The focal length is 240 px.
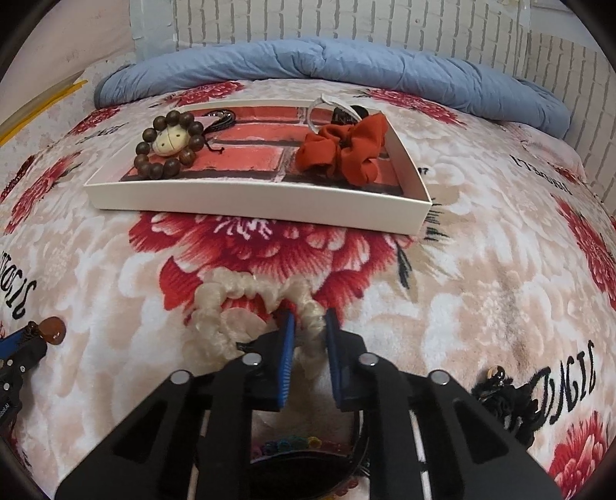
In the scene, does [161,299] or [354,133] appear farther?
[354,133]

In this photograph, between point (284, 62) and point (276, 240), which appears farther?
point (284, 62)

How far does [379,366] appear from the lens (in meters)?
0.073

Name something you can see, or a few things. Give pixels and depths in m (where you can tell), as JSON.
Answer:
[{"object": "cream scrunchie", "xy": [246, 304], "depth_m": 0.131}, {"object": "rolled blue quilt", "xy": [327, 69], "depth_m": 0.546}, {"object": "clear ring", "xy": [327, 110]}, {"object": "black hair tie", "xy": [504, 400]}, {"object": "brown bead bracelet", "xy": [169, 144]}, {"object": "shallow white tray", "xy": [254, 200], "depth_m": 0.163}]

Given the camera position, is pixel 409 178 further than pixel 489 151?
No

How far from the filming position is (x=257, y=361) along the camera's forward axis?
7.6 cm

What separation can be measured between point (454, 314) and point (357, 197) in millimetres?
105

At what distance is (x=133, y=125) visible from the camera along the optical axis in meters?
0.369

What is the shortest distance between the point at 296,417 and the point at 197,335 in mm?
68

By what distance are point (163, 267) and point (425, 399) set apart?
17.3 centimetres

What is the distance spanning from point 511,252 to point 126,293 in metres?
0.329

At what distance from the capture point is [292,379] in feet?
0.357

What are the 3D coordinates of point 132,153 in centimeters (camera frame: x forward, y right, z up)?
(22.5, -22.9, 12.8)

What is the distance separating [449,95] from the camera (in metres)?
0.516

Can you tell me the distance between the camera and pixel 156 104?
0.495 m

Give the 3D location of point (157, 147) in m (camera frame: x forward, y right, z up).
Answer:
(0.221, -0.180, 0.125)

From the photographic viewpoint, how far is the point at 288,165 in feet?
0.752

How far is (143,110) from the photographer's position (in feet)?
1.519
